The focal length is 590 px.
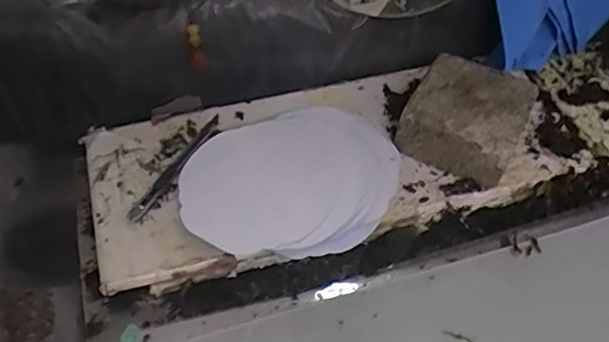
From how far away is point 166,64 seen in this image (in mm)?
576

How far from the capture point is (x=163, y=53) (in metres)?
0.566

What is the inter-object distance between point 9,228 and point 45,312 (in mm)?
684

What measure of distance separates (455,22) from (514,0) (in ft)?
0.211

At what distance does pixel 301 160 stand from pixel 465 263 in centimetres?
16.5

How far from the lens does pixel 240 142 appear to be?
21.03 inches

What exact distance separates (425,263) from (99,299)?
268 millimetres

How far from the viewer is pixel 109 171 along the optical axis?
0.542 metres

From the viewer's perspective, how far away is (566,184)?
54.1 cm

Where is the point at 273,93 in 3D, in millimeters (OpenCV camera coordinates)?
(-32, -79, 602)

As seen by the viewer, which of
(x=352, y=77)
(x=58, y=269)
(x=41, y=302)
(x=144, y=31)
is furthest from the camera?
(x=41, y=302)

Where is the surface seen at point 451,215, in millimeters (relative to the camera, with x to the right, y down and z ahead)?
(130, 39, 522)

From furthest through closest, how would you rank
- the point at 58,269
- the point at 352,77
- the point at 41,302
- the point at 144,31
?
the point at 41,302 > the point at 58,269 > the point at 352,77 > the point at 144,31

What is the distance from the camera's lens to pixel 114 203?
1.695 feet

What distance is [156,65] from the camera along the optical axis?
0.570m

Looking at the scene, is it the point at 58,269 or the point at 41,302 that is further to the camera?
the point at 41,302

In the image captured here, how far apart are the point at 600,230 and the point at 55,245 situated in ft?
1.922

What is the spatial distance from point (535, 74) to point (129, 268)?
446 millimetres

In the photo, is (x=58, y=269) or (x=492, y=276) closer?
(x=492, y=276)

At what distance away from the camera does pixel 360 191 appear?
50.6cm

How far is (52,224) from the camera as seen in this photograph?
0.668 meters

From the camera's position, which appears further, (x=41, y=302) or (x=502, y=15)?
(x=41, y=302)

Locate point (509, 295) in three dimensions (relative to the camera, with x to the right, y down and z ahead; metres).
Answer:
(0.163, 0.099, 0.472)
